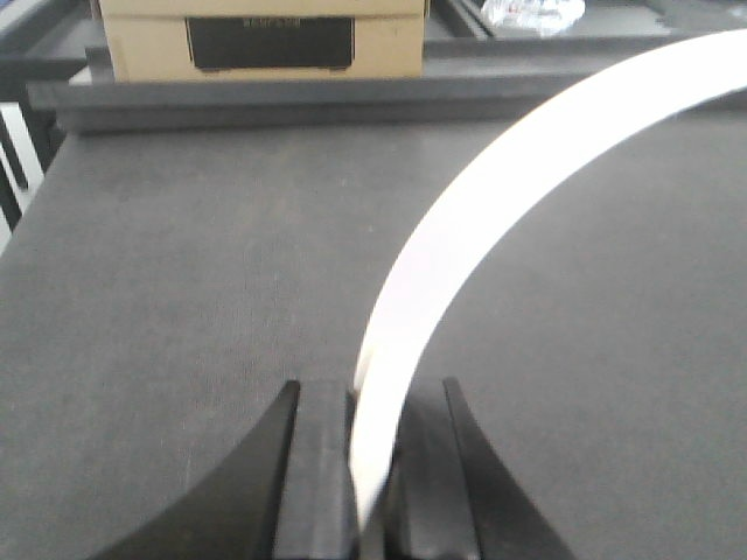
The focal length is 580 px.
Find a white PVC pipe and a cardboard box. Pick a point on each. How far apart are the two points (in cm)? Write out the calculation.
White PVC pipe: pixel (467, 233), depth ≈ 9.3 cm
Cardboard box: pixel (263, 40), depth ≈ 83.3 cm
Gap in the image plane ≈ 34.4 cm
Depth gap = 83.3 − 9.3 = 74.0 cm
Total distance = √(gap in the image plane² + depth gap²) = √(34.4² + 74.0²) = 81.6 cm
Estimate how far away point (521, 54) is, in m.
1.136
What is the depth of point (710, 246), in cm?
70.1
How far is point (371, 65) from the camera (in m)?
0.881
